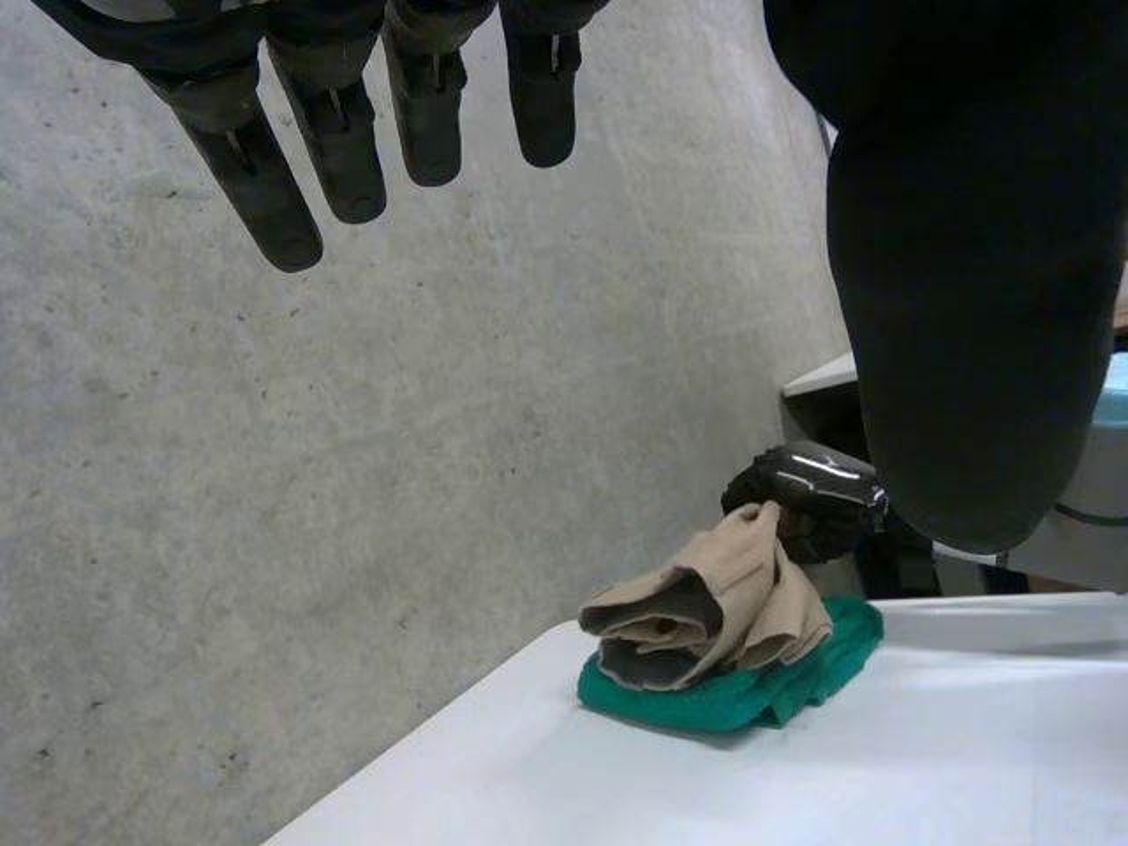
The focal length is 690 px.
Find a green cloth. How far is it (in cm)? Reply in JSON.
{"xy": [741, 691], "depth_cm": 49.6}
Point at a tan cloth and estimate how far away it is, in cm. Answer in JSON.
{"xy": [714, 617], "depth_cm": 53.4}
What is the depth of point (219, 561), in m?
0.594
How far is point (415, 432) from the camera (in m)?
0.792
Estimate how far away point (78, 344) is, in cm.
54.2
